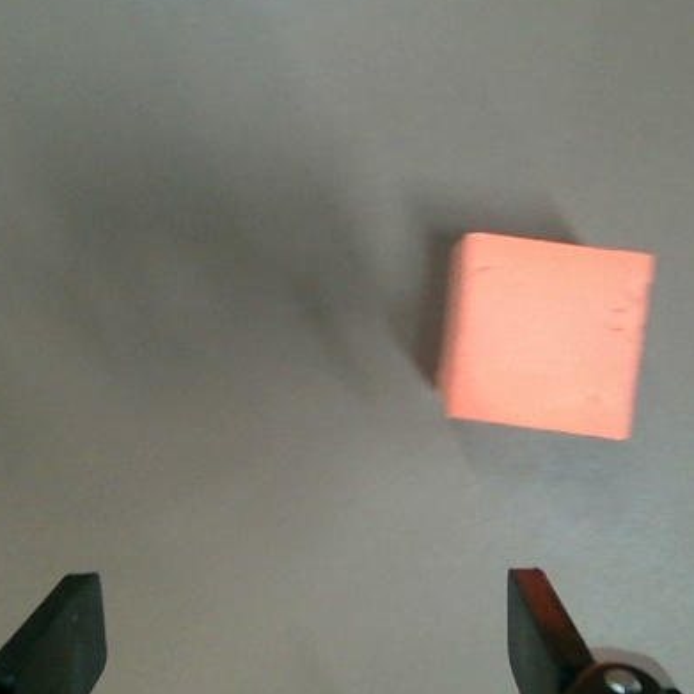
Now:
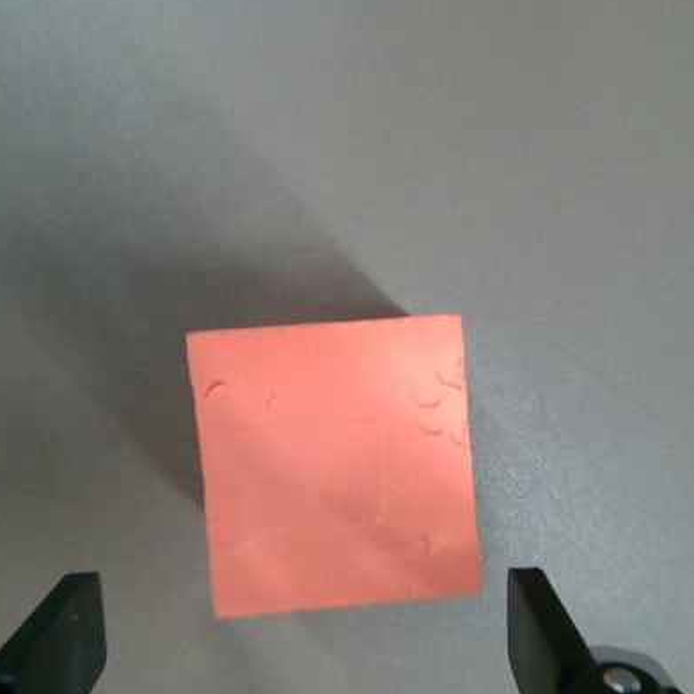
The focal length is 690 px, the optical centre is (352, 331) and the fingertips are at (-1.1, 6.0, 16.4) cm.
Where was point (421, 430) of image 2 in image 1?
[606, 325]
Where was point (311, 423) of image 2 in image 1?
[537, 305]
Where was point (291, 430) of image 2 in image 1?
[524, 307]
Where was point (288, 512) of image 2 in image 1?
[510, 358]
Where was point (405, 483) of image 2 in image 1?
[589, 358]
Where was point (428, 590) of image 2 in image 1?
[589, 430]
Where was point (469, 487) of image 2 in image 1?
[631, 370]
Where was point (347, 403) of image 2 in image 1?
[563, 298]
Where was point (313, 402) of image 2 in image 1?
[542, 292]
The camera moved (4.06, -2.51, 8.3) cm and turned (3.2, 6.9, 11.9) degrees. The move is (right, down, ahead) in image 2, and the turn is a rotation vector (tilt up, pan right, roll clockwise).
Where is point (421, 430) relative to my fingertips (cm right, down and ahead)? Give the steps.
In image 1: (606, 325)
Lens distortion: small
With the camera's turn undone = (606, 325) rotated by (-3.2, -6.9, -11.9) degrees = (513, 321)
Disparity in y = 321 − 430 = -109 px
Pixels from centre = 321 − 331 = -10 px
Depth = (focal length × move down − pixels from centre × move ahead) ÷ disparity = (690 × (-2.51) − (-10) × 8.3) ÷ (-109) = (-1731.9 − (-83)) ÷ (-109) = -1648.9 ÷ (-109) = 15.1 cm
Right of the camera = (x − centre x) × depth ÷ focal length = (421 − 352) × 15.1 ÷ 690 = 1.5 cm
Down from the camera = (y − centre y) × depth ÷ focal length = (430 − 331) × 15.1 ÷ 690 = 2.2 cm
From the fingertips = (right, down, depth) − fingertips = (1.5, 2.2, 15.1) − (-1.1, 6.0, 16.4) = (2.6, -3.8, -1.3) cm
Between the fingers? no
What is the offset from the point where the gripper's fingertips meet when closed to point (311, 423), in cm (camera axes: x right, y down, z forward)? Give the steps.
In image 1: (537, 305)
Lens distortion: small
With the camera's turn undone = (537, 305) rotated by (-3.2, -6.9, -11.9) degrees = (446, 315)
Disparity in x = 446 − 311 = 135 px
Pixels from centre = 446 − 352 = 94 px
Depth = (focal length × move right − pixels from centre × move ahead) ÷ disparity = (690 × 4.06 − 94 × 8.3) ÷ 135 = (2801.4 − 780.2) ÷ 135 = 2021.2 ÷ 135 = 15.0 cm
Right of the camera = (x − centre x) × depth ÷ focal length = (311 − 352) × 15.0 ÷ 690 = -0.9 cm
Down from the camera = (y − centre y) × depth ÷ focal length = (423 − 331) × 15.0 ÷ 690 = 2.0 cm
From the fingertips = (right, down, depth) − fingertips = (-0.9, 2.0, 15.0) − (-1.1, 6.0, 16.4) = (0.2, -4.0, -1.4) cm
Between the fingers? no
